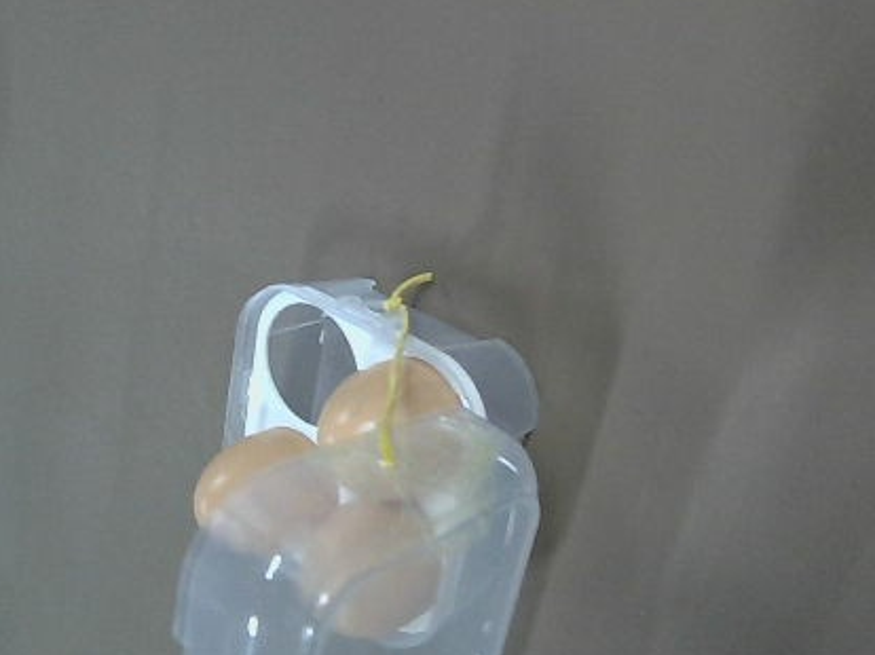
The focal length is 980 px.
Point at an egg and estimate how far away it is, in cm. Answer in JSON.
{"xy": [368, 541], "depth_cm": 20.0}
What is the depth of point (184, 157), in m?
0.387
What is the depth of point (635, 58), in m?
0.263
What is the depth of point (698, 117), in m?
0.255
